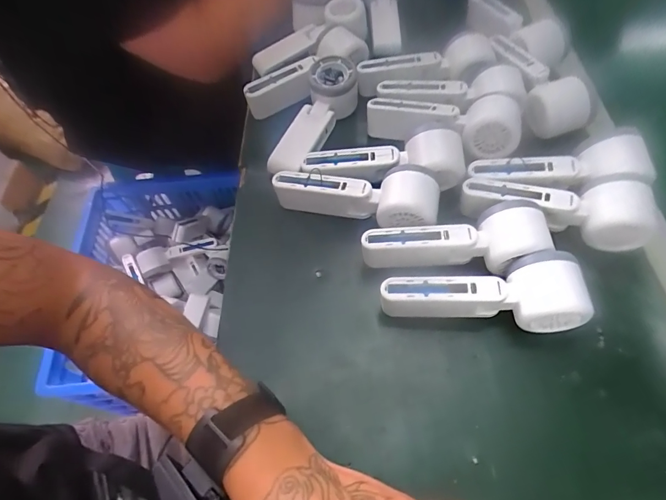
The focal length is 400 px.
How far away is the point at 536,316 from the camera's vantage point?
0.321m

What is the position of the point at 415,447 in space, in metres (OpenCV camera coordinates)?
(0.065, 0.155, 0.315)

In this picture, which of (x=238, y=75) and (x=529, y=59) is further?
(x=238, y=75)

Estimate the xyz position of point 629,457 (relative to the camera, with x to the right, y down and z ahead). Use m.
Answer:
(0.224, 0.156, 0.303)

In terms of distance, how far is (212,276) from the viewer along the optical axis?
2.673ft

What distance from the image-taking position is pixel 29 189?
4.263 ft

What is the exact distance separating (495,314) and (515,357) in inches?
1.53

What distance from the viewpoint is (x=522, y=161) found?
15.27 inches

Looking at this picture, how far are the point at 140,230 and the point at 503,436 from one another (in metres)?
0.792

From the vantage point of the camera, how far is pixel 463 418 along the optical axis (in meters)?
0.320

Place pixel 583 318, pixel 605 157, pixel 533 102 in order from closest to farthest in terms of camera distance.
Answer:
pixel 583 318
pixel 605 157
pixel 533 102

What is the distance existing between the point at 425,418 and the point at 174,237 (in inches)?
25.08

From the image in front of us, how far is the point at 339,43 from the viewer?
0.455 meters

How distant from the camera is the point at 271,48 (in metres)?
0.486

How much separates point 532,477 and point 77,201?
1401mm

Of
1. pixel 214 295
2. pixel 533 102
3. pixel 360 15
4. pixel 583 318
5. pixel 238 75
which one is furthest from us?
pixel 214 295

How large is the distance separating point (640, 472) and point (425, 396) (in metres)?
0.161

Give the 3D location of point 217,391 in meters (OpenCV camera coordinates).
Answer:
(-0.079, 0.097, 0.275)

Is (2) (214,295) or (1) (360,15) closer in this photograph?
(1) (360,15)

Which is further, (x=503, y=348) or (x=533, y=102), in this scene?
(x=533, y=102)

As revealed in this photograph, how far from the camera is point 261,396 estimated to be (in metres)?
0.283

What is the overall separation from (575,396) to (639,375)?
0.180 feet

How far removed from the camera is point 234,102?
645 millimetres
